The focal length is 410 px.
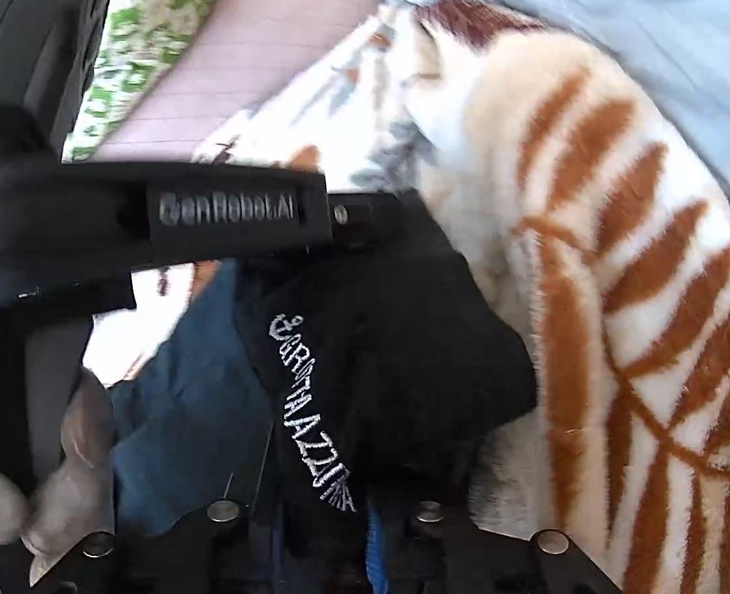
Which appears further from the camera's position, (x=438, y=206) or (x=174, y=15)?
(x=174, y=15)

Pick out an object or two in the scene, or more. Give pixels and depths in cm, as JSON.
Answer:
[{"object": "green-patterned cushion", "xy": [149, 10], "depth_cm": 31.9}, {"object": "pants", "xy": [391, 371], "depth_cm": 9.7}]

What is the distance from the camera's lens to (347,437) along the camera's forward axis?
0.09 metres

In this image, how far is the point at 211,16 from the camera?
0.41m

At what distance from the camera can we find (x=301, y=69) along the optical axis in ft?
1.54

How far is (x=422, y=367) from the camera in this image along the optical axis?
97 millimetres

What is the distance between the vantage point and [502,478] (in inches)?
4.19

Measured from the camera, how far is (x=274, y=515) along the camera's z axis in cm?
8.0

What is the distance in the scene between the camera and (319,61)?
0.43 meters

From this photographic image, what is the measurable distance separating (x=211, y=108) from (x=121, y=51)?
0.15 meters

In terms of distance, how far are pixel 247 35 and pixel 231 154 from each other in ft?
0.59

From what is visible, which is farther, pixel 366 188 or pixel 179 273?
pixel 179 273

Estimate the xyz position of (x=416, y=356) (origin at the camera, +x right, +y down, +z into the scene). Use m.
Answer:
(0.013, 0.014, 0.099)

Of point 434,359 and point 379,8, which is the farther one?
point 379,8

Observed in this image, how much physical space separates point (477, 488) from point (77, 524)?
0.11m

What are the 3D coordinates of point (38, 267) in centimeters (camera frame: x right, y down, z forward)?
(-4.6, -0.5, 4.5)

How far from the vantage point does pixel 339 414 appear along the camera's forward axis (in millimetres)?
95

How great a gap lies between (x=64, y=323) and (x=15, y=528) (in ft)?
0.18
